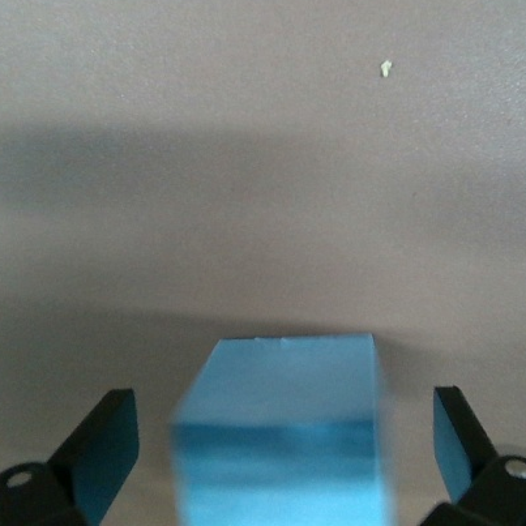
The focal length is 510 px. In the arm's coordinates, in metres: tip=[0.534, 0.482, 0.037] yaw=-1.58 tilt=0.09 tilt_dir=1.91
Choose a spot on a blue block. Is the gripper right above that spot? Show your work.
Blue block: pixel (279, 441)
Going straight down, the gripper lands at: (285, 398)
Error right in the image ≈ 0.002 m
Error up in the image ≈ 0.001 m
Image right, in the arm's axes = (cos(yaw), sin(yaw)) = (cos(-1.58), sin(-1.58)) = (-0.009, -1.000)
Image up, in the arm's axes = (-sin(yaw), cos(yaw)) = (1.000, -0.009)
Move = error right × image right + error up × image up = 0.002 × (-0.009, -1.000) + 0.001 × (1.000, -0.009) = (0.001, -0.002) m
New position = tip + move = (0.534, 0.482) + (0.001, -0.002) = (0.535, 0.480) m
Length of the move = √(0.001² + (-0.002)²) = 0.002 m
Lined up (within 0.02 m)? 0.002 < 0.02, so yes
